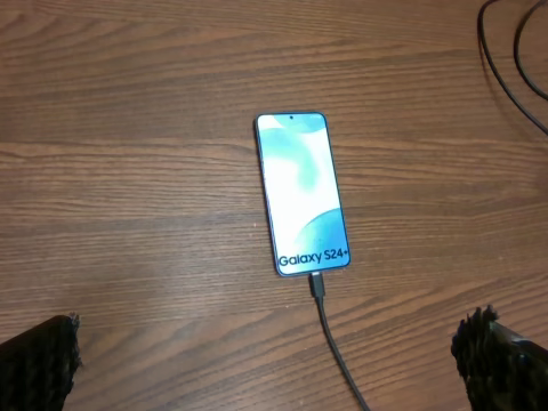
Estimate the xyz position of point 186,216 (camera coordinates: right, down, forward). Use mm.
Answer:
(-79, 10, 331)

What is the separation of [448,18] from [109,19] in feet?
1.341

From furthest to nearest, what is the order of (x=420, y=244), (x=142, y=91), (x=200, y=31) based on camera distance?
(x=420, y=244)
(x=200, y=31)
(x=142, y=91)

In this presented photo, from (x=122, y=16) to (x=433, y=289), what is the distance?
41.7 cm

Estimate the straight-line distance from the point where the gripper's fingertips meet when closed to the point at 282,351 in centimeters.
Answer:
25.8

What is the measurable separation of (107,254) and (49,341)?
246 mm

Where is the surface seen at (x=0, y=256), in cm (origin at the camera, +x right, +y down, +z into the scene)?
(-21.7, 4.0, 28.0)

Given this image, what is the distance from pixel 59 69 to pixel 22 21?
0.055 m

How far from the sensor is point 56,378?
0.081 meters

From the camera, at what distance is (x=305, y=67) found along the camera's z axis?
401 mm

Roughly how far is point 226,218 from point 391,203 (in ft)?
0.585

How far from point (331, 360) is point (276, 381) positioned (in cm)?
5.6

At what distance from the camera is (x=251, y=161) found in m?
0.361

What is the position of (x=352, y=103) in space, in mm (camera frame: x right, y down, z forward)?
(85, -112, 410)

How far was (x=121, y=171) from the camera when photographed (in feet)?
1.054

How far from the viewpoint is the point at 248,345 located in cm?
32.6

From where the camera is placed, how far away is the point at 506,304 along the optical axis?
0.421 m

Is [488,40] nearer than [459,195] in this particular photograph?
No

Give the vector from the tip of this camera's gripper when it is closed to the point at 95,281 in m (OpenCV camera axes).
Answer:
(-0.142, 0.029, 0.203)

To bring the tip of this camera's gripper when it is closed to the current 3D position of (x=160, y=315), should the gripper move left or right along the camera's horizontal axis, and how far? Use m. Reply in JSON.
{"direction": "left", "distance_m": 0.091}

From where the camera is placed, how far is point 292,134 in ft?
1.215

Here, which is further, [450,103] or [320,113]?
[450,103]

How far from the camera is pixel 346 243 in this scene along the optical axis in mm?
364

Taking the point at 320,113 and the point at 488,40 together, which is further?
the point at 488,40

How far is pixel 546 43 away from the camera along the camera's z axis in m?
0.530

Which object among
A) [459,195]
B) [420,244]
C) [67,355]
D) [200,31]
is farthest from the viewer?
[459,195]

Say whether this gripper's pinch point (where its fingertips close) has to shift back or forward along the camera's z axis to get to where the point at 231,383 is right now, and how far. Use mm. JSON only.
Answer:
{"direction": "forward", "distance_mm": 220}
